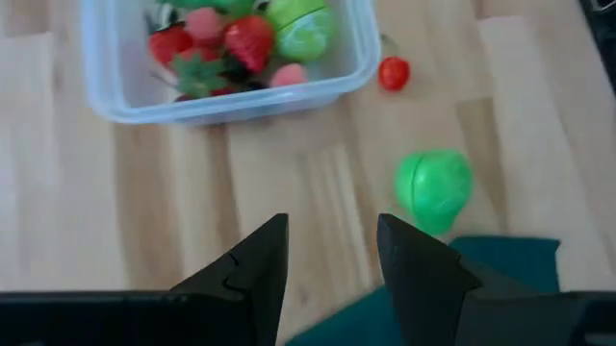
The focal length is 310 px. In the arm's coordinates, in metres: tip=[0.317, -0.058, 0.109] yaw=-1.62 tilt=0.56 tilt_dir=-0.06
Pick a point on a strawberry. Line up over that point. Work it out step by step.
Strawberry: at (171, 39)
Going straight down, the gripper lands at: (324, 237)
Error right in the picture ≈ -0.114 m
Error up in the picture ≈ 0.146 m
Picture right, in the arm's axes = (cos(yaw), sin(yaw)) = (cos(-1.62), sin(-1.62)) = (-0.049, -0.999)
Picture up, in the arm's axes = (-sin(yaw), cos(yaw)) = (0.999, -0.049)
Move = error right · picture right + error up · picture up = -0.114 · (-0.049, -0.999) + 0.146 · (0.999, -0.049) = (0.151, 0.107) m
New position = tip + move = (0.317, -0.058) + (0.151, 0.107) = (0.468, 0.049) m
Length of the move = √(0.151² + 0.107²) = 0.185 m
Already lined up (within 0.02 m)? 0.185 ≥ 0.02, so no
